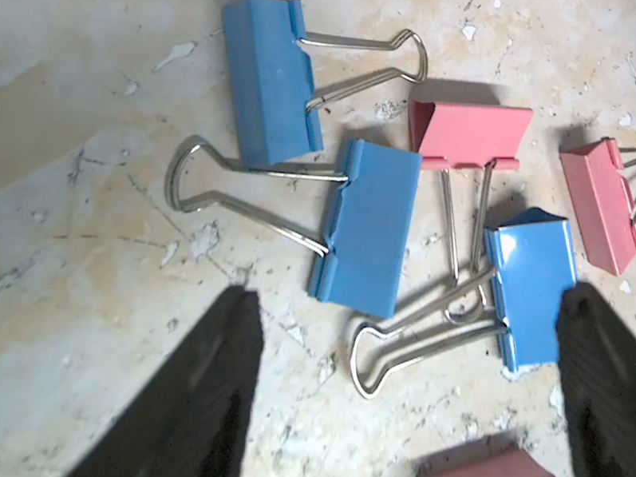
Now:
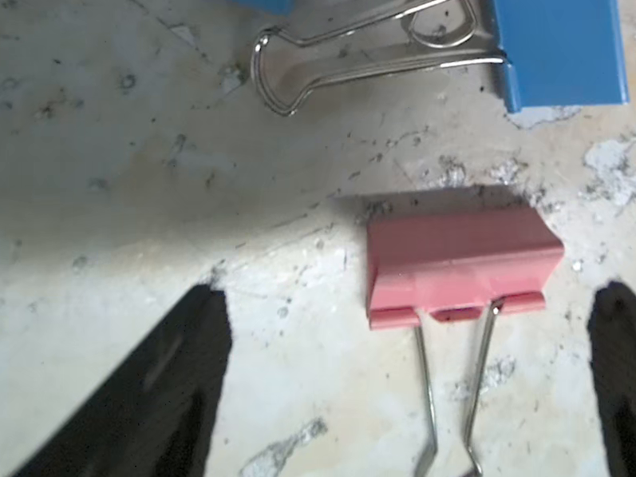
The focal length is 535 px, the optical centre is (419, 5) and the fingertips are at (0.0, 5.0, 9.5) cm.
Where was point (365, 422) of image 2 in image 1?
out of view
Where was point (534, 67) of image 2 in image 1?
[527, 335]
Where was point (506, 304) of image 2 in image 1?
out of view
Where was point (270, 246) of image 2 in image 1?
out of view
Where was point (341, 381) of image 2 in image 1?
out of view
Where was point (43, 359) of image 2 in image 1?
out of view
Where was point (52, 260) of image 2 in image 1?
out of view
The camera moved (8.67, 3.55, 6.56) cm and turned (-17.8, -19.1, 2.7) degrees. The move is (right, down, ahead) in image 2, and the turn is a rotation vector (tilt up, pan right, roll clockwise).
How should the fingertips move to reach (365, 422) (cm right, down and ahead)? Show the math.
Match in image 1: out of view, so can't triangulate
Depth by eye ≈ 15.1 cm
Right of the camera ≈ -1.5 cm
Down from the camera ≈ 11.0 cm
From the fingertips = (right, down, depth) − fingertips = (-1.5, 11.0, 15.1) − (0.0, 5.0, 9.5) = (-1.5, 6.0, 5.6) cm
Would closing now pinch that exact spot? no
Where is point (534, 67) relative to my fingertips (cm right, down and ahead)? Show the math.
Match in image 1: (527, 335)
Lens distortion: small
Without the rotation = (527, 335) rotated by (17.8, 19.1, -2.7) degrees = (718, 153)
Shift in x = 718 − 534 = 184 px
Pixels from centre = 718 − 419 = 299 px
Depth = (focal length × move right − pixels from centre × move ahead) ÷ shift = (535 × 8.67 − 299 × 6.56) ÷ 184 = (4638.45 − 1961.44) ÷ 184 = 2677.01 ÷ 184 = 14.5 cm
Right of the camera = (x − centre x) × depth ÷ focal length = (534 − 419) × 14.5 ÷ 535 = 3.1 cm
Down from the camera = (y − centre y) × depth ÷ focal length = (67 − 5) × 14.5 ÷ 535 = 1.7 cm
From the fingertips = (right, down, depth) − fingertips = (3.1, 1.7, 14.5) − (0.0, 5.0, 9.5) = (3.1, -3.3, 5.0) cm
Would closing now pinch that exact spot? no
